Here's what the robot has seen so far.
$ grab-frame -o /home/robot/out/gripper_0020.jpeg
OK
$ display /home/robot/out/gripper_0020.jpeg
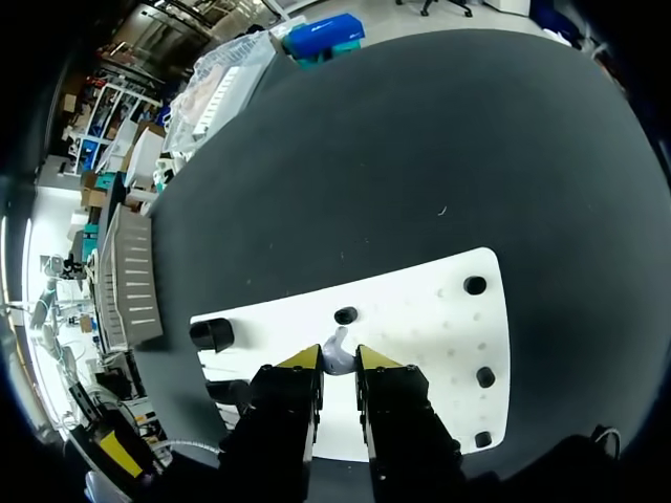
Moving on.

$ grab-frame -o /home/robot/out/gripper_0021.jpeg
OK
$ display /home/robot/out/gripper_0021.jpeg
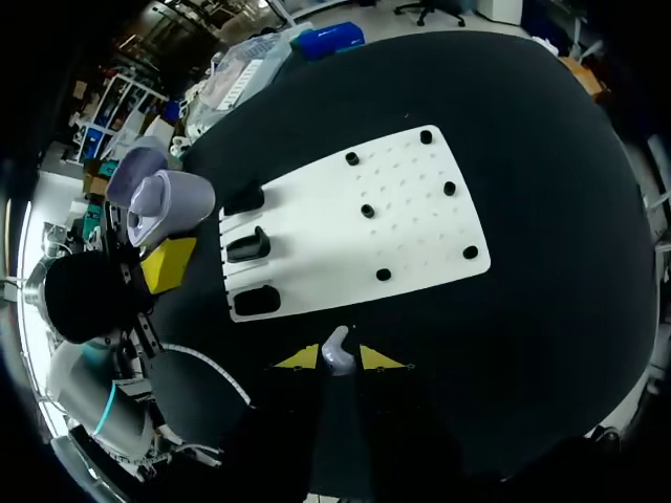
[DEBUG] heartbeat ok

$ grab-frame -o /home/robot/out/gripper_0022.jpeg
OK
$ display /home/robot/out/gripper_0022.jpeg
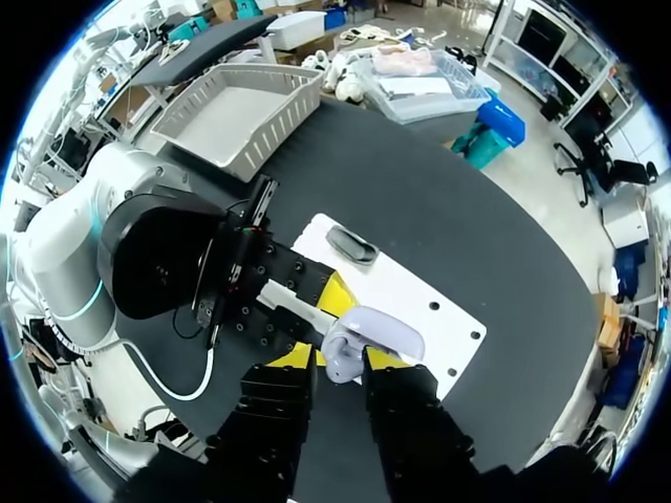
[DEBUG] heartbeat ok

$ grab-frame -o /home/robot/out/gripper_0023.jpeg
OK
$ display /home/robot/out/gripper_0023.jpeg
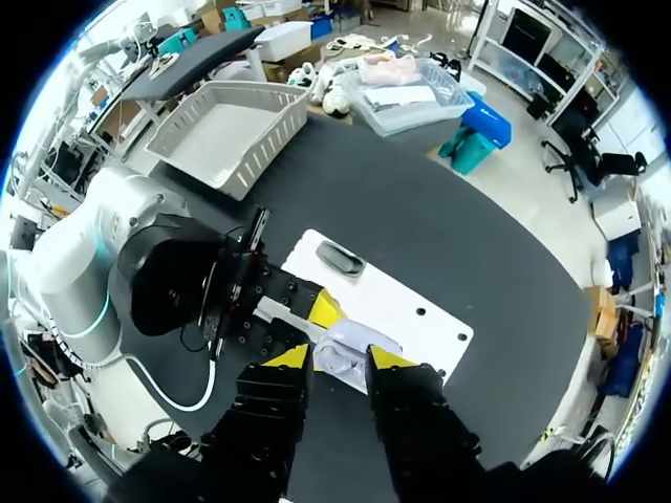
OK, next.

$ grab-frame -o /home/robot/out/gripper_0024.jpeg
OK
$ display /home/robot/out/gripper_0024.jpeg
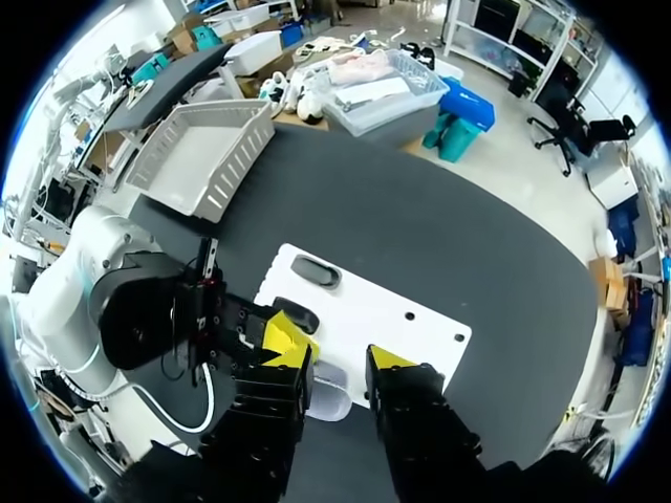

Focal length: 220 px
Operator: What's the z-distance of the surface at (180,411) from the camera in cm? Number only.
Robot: 27.3
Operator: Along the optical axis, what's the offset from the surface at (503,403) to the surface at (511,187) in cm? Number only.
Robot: 86.9
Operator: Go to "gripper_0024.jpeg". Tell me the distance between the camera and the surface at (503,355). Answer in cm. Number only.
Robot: 25.3
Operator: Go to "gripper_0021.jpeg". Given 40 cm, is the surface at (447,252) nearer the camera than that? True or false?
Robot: true
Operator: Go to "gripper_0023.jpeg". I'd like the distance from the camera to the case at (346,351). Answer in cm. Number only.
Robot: 12.7
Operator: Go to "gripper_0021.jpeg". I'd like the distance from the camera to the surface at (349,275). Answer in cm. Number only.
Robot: 20.7
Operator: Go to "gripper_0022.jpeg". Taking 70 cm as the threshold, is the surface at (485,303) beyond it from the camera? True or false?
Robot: false
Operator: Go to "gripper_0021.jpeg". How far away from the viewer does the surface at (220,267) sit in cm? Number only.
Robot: 27.9
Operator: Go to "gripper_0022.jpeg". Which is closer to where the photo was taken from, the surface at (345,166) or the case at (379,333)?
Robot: case at (379,333)
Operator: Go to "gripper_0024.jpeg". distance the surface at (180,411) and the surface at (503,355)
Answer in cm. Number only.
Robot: 58.5
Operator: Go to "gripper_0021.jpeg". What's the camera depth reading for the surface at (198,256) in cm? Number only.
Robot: 30.0
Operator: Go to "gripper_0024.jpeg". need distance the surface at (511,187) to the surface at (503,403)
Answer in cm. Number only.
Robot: 145.1
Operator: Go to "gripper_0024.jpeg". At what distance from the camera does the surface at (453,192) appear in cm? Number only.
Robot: 31.5
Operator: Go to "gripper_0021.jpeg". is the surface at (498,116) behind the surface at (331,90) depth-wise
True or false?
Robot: false
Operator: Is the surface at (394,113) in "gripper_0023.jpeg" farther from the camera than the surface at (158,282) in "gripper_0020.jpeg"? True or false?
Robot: true
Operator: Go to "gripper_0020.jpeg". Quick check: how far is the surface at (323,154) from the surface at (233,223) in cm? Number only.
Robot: 10.9
